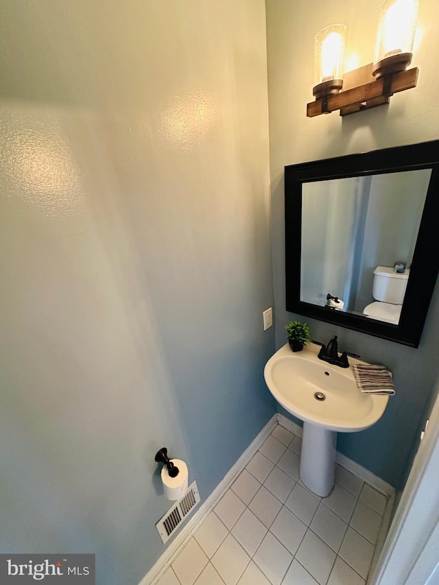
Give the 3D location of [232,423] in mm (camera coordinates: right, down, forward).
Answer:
(80, 821, 1394)

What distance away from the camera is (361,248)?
40.4 inches

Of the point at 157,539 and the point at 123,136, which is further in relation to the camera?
the point at 157,539

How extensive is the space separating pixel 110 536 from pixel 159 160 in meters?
1.47

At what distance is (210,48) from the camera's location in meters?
0.82

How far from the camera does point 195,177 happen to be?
2.86ft

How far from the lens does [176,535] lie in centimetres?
122

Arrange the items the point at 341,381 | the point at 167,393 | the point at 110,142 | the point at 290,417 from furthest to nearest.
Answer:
the point at 290,417
the point at 341,381
the point at 167,393
the point at 110,142

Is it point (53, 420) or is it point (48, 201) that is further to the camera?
point (53, 420)

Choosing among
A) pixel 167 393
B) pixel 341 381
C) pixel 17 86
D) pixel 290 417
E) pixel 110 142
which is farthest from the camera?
pixel 290 417

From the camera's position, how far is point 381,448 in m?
1.29

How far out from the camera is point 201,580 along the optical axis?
1127 mm

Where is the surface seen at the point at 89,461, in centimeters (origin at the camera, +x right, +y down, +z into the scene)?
(-46, 60, 78)

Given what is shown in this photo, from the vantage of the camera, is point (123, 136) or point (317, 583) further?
point (317, 583)

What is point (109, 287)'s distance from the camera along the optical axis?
0.73 metres

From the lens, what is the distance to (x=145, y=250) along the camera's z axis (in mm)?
783

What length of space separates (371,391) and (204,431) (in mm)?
855

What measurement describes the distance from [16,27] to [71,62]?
0.10 m

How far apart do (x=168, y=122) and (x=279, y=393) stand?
4.15 ft

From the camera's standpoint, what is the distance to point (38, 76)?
1.72 feet

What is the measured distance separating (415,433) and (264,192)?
1.44 metres

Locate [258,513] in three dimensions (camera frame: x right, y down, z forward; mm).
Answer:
(235, 1339, 1348)

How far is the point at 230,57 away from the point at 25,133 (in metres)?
0.83
